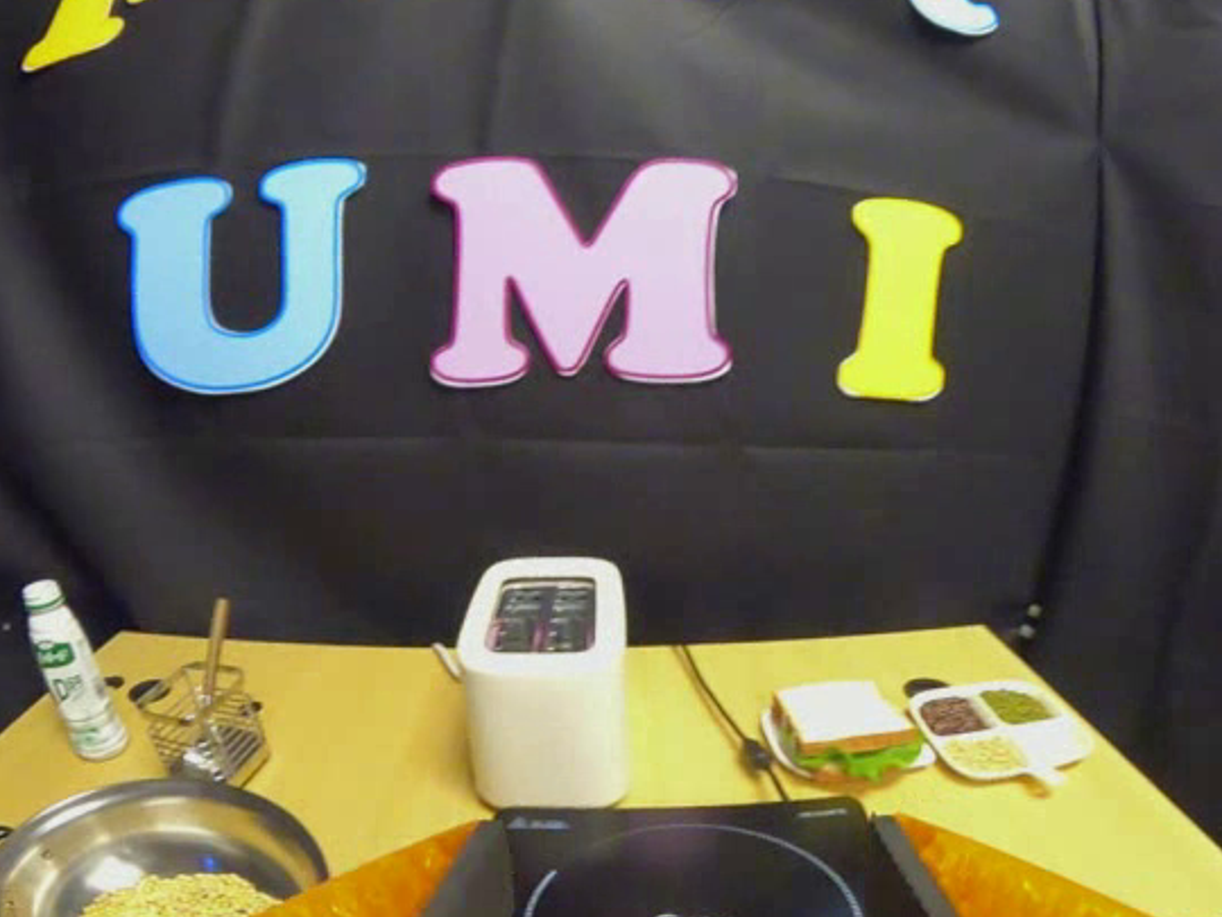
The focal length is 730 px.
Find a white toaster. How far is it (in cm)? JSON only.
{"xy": [537, 653], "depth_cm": 52.0}
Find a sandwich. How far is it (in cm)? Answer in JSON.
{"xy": [849, 736], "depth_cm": 57.7}
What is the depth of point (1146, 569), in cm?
93.4
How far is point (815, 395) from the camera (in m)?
0.924
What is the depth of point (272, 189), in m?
0.700
